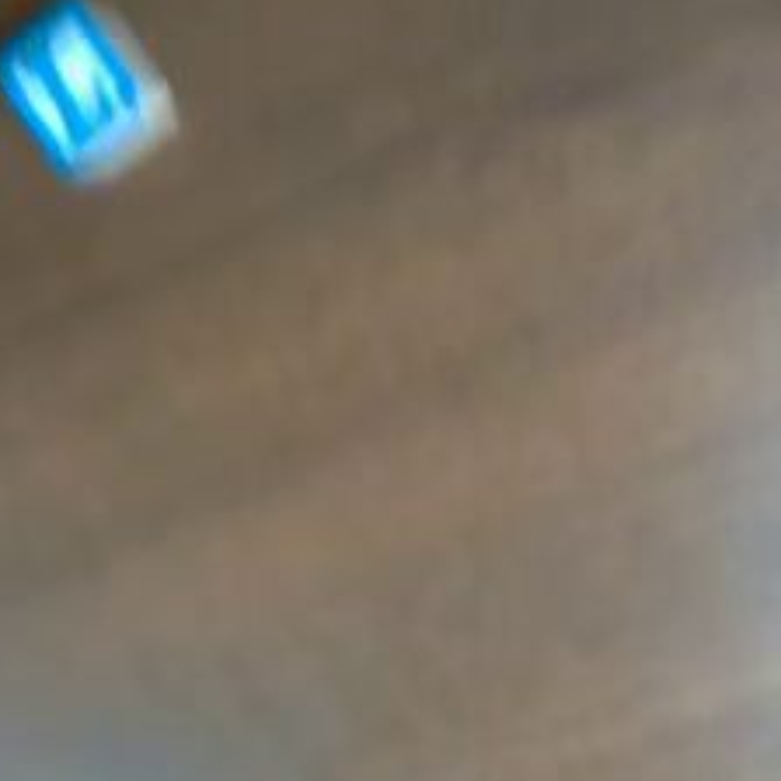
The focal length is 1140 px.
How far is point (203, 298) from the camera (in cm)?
35.1
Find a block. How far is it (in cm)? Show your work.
Pixel: (85, 88)
Edges: (28, 128), (141, 52)
Size in the image = sqrt((141 - 28)^2 + (128 - 52)^2) = 136 px
Real size: about 3.7 cm
Depth = focal length * real size / size in the image = 1140 * 3.7 / 136 = 31.0 cm
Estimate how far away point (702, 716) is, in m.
0.37
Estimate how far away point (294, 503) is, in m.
0.36
